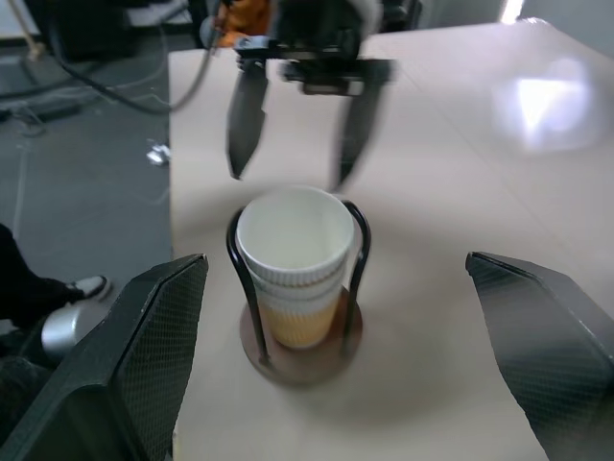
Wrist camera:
Question: Compute the depth of the point at (271, 305) in camera coordinates. In centimeters, please. Leave out the unit.
Answer: 23.7

Question: please estimate depth for the point at (339, 275)
In centimeters, please. Leave out the unit.
Answer: 22.5

Question: From this vantage point, how far off is the point at (477, 165)? In centimeters, please. Leave out the unit.
Answer: 45.6

Question: Find the distance between the point at (362, 346) and the camera. In centimeters, please. Leave out the unit.
Answer: 30.1

Question: Any idea how far the point at (477, 165) is from the point at (362, 346)? In centimeters, please. Leave out the unit.
Answer: 28.3

Question: For this image, determine the depth of the point at (561, 435). In centimeters, please. Leave out the unit.
Answer: 6.6

Question: Would you say the point at (178, 202) sits under 90 cm away from the camera? Write 1 for yes and 0 for no.
Answer: 1

Question: Range to the point at (286, 344)? In centimeters, please. Leave out the unit.
Answer: 29.3

